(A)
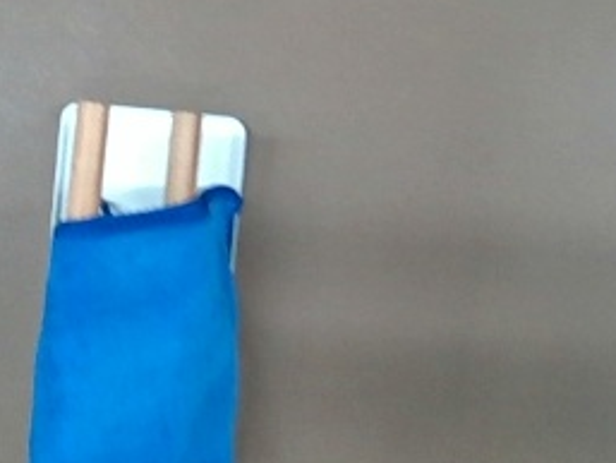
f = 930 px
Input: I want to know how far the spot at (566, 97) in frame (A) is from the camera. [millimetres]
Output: 556 mm.
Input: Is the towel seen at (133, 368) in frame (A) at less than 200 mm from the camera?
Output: No.
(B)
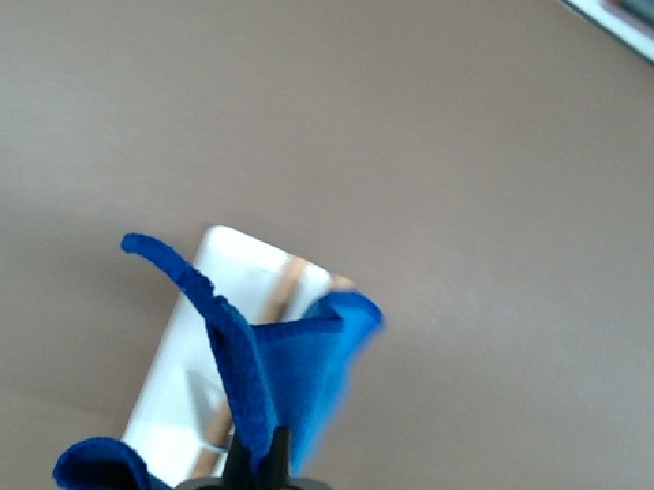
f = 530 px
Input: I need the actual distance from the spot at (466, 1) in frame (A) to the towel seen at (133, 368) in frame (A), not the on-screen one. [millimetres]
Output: 290 mm.
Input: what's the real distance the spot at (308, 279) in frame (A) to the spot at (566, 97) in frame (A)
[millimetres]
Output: 187 mm.
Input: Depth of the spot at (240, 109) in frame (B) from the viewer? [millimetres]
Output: 423 mm.
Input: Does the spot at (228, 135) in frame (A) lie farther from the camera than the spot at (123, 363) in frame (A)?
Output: Yes.
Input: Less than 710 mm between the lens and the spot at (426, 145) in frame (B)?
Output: Yes.
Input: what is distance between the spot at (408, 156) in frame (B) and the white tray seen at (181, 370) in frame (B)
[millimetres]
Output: 266 mm.
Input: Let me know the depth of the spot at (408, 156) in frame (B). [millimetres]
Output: 476 mm.
